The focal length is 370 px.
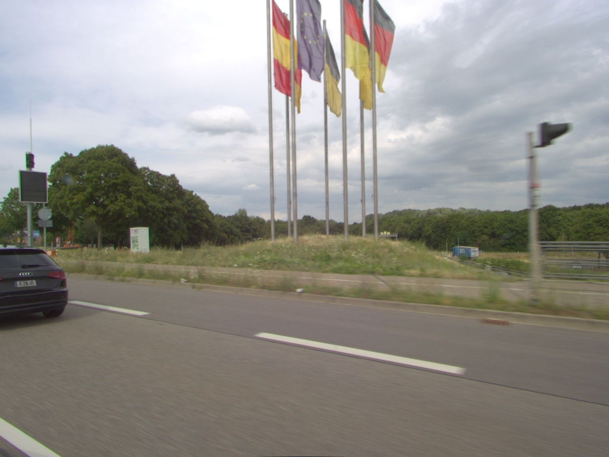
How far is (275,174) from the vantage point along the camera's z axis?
94.9 feet

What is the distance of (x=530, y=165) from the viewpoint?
7.48 m

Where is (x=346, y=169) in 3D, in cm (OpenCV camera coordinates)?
(285, -384, 2543)

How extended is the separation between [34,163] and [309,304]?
20108 millimetres

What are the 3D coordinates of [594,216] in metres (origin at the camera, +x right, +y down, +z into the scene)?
(59.00, -2.29, 76.77)

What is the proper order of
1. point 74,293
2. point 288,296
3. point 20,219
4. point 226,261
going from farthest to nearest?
point 20,219
point 226,261
point 288,296
point 74,293

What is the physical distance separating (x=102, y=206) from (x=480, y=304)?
43919 mm

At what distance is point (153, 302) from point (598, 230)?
89796mm

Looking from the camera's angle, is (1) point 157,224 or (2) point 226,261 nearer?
(2) point 226,261

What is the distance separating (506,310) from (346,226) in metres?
18.1

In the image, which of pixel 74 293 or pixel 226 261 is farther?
pixel 226 261

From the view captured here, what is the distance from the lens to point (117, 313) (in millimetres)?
7701

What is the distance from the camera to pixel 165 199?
5195 cm

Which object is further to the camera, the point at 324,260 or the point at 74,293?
the point at 324,260

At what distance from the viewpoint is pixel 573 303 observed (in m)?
7.19

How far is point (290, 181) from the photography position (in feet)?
105

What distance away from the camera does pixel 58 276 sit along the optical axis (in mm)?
6390

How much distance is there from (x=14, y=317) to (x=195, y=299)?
416 cm

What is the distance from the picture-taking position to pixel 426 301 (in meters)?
8.26

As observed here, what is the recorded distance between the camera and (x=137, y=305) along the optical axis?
8.62 metres

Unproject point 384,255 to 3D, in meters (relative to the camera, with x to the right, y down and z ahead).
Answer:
(4.49, 1.48, 20.94)

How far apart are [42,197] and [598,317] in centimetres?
2510

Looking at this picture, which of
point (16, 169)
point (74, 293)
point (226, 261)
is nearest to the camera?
point (74, 293)
